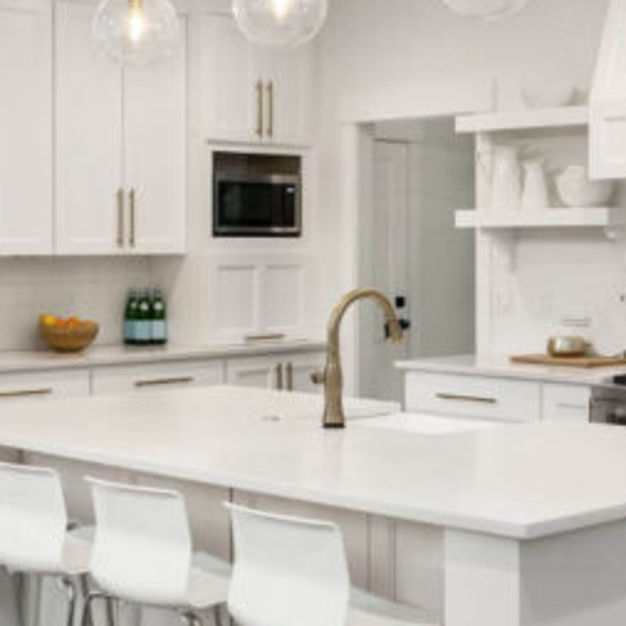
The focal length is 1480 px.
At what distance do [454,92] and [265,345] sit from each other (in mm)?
1486

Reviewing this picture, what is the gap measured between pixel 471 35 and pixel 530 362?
5.28 feet

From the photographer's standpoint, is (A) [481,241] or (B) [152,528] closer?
(B) [152,528]

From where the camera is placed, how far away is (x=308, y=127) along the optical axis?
24.4 feet

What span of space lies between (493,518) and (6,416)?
202 centimetres

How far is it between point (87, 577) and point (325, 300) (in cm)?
375

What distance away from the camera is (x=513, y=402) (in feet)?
19.0

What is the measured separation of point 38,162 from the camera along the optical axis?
6.55 metres

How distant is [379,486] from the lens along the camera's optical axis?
3000 millimetres

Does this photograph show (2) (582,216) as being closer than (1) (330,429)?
No

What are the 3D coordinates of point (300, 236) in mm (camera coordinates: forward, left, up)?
(7415, 59, 381)

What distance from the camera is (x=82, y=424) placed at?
4.07 metres

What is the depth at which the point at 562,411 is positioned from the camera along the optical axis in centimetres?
562

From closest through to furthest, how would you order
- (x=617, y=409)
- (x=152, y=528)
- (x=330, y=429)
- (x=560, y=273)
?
(x=152, y=528), (x=330, y=429), (x=617, y=409), (x=560, y=273)

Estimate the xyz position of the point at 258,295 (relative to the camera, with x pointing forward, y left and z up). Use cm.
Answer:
(722, 26, 8)

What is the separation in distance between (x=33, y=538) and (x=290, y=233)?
3916 millimetres

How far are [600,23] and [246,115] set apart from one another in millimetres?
1849

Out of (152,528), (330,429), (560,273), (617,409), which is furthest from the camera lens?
(560,273)

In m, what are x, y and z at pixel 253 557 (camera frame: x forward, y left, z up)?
(2.96, 0.12, -0.49)

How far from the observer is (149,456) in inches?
137

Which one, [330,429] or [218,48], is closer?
[330,429]

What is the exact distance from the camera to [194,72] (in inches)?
277

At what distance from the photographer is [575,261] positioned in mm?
6272
